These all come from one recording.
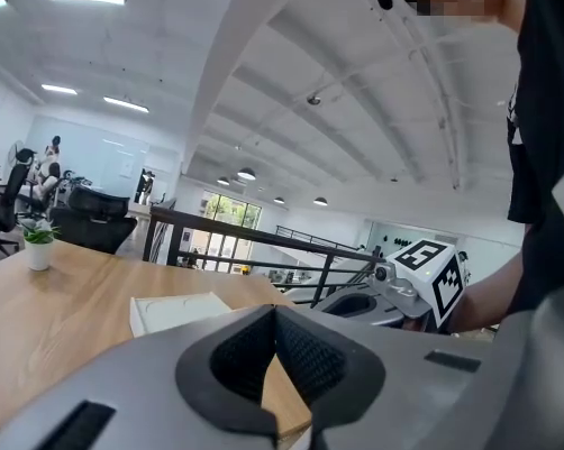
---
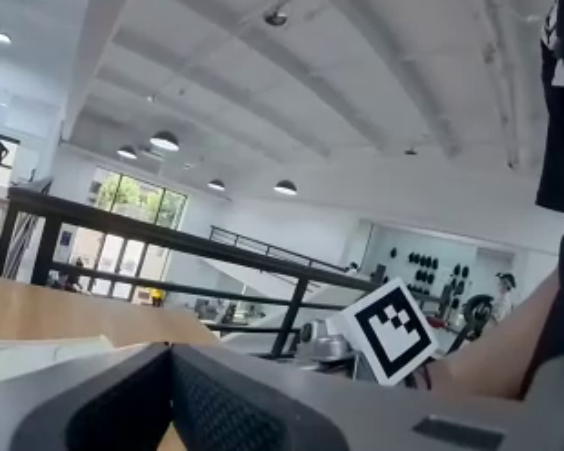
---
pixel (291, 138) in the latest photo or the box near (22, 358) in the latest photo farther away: Pixel (291, 138) in the latest photo
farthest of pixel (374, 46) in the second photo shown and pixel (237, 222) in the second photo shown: Pixel (237, 222) in the second photo shown
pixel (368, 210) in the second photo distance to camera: 6.1 m
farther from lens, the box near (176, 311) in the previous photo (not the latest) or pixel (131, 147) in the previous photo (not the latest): Pixel (131, 147) in the previous photo (not the latest)
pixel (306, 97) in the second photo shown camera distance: 4.8 m
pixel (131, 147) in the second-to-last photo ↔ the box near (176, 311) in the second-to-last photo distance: 5.7 m
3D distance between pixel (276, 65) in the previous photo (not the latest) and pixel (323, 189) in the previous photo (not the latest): 4.9 m
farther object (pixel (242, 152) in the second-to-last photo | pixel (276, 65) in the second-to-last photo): Pixel (242, 152) in the second-to-last photo
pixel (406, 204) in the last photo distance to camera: 5.9 m
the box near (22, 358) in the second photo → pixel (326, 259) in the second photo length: 6.3 m
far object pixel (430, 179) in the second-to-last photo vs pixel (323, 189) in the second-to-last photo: Pixel (323, 189) in the second-to-last photo
